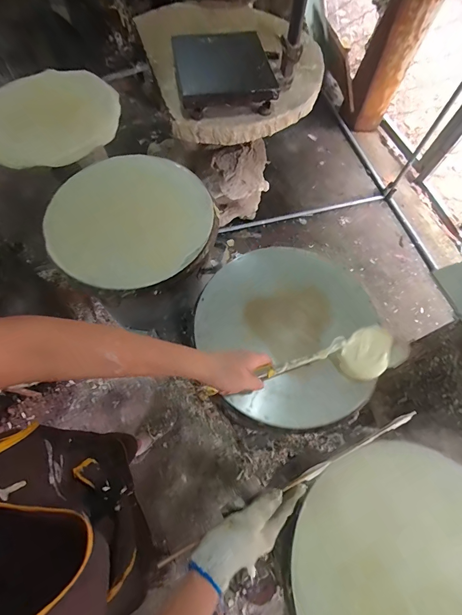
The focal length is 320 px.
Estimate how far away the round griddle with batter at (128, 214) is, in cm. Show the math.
Opposite edges: (43, 218), (215, 218)
Real size ≈ 42.2 cm
Size in the image = 215 - 43 = 172 px
Distance from the camera = focal length * real size / size in the image = 320 * 42.2 / 172 = 78.5 cm
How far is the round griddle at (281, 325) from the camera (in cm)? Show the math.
Opposite edges: (193, 322), (379, 322)
Real size ≈ 40.6 cm
Size in the image = 379 - 193 = 186 px
Distance from the camera = focal length * real size / size in the image = 320 * 40.6 / 186 = 69.8 cm
